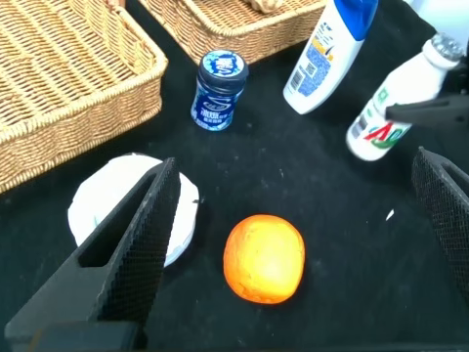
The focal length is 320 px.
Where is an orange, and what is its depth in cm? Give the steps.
Pixel: (264, 249)
Edge pixels: (264, 215), (264, 303)
Span in pixels = 303 - 215 = 88 px
Physical span ≈ 7.2 cm
Distance = focal length · physical span / span in pixels = 320 · 7.2 / 88 = 26.2 cm
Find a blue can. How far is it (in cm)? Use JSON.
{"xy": [223, 67], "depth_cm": 31.2}
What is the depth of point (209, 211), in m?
0.32
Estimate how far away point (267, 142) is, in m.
0.39
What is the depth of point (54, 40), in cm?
34.5
